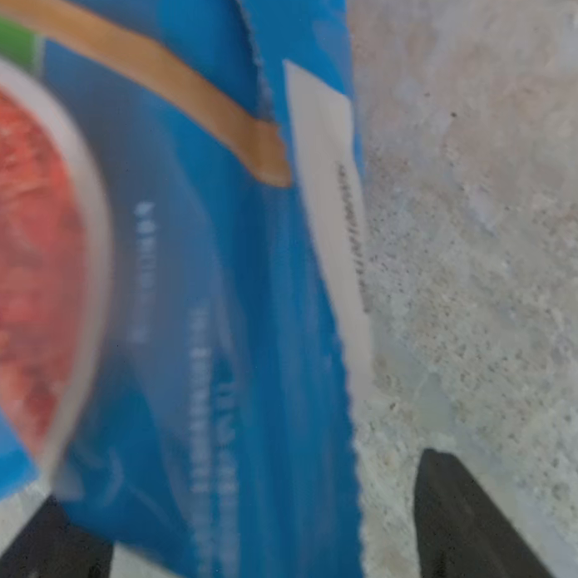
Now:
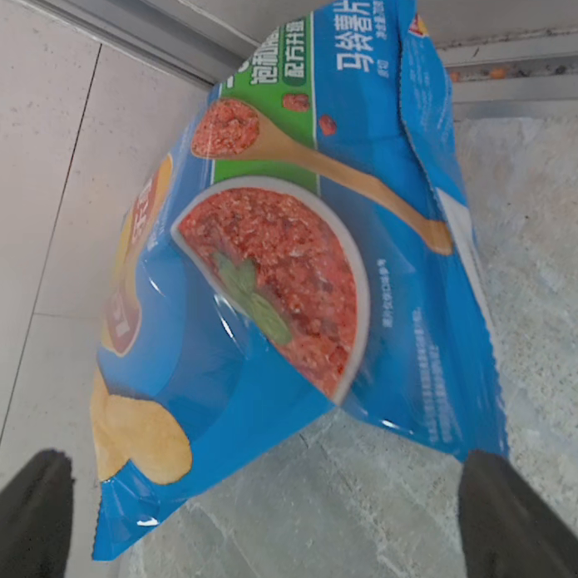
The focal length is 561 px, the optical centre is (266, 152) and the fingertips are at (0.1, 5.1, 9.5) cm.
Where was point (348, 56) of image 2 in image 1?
out of view
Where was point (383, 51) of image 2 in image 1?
out of view
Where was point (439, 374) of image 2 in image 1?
[229, 444]
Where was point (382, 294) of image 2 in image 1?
[138, 276]
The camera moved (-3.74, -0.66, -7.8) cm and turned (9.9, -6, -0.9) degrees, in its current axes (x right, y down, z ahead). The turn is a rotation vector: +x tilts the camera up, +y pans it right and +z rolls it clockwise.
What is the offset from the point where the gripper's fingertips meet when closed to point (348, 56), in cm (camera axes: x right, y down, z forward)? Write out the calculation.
Same point in image 1: out of view, so can't triangulate
Depth by eye ~ 18.0 cm
Right of the camera ~ 2.6 cm
Down from the camera ~ -2.9 cm
From the fingertips = (right, down, depth) - fingertips = (2.6, -2.9, 18.0) - (0.1, 5.1, 9.5) = (2.5, -8.0, 8.5) cm
If I closed now, would that point be between the fingertips? no
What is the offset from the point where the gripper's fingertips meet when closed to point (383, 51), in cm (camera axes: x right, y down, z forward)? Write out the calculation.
Same point in image 1: out of view, so can't triangulate
Depth by eye ~ 18.1 cm
Right of the camera ~ 3.8 cm
Down from the camera ~ -3.0 cm
From the fingertips = (right, down, depth) - fingertips = (3.8, -3.0, 18.1) - (0.1, 5.1, 9.5) = (3.7, -8.1, 8.6) cm
If I closed now, would that point be between the fingertips? no
